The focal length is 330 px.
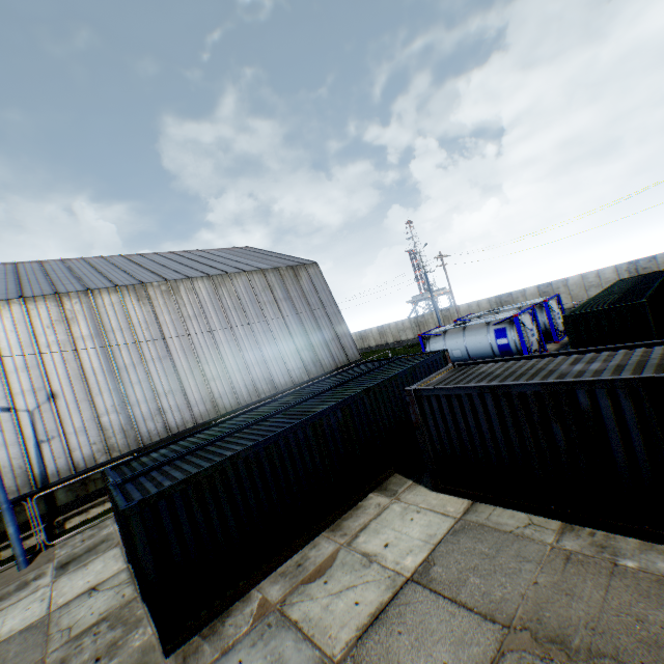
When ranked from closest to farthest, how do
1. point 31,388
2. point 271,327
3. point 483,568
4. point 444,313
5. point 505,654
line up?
point 505,654 < point 483,568 < point 31,388 < point 271,327 < point 444,313

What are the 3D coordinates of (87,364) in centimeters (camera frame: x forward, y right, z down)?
(1794, -1320, 177)

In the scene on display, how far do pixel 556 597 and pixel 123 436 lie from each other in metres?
19.1

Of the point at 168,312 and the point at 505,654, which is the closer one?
the point at 505,654

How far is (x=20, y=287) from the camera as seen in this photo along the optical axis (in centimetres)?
1892

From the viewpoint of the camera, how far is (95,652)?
23.4ft

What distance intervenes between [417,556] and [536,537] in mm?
2433

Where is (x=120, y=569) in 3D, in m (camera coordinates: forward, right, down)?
(10.16, -6.46, 7.25)

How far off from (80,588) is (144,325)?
13828mm

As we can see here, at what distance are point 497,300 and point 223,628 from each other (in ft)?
120

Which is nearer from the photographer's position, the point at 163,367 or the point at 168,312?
the point at 163,367

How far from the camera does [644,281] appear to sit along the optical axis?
17.6 metres

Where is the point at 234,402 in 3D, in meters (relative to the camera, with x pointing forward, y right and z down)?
(21.44, -6.26, 4.52)

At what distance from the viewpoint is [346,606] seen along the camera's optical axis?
21.1 ft

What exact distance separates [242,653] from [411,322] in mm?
41453

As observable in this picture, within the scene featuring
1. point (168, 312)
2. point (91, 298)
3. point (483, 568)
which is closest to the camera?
point (483, 568)

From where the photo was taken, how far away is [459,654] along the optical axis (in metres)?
4.98

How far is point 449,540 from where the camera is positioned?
735 centimetres

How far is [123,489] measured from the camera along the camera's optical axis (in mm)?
8180

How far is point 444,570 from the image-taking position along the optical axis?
659cm

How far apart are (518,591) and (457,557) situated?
4.24 feet

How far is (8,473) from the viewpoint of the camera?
1478 centimetres

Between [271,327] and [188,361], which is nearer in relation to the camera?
[188,361]
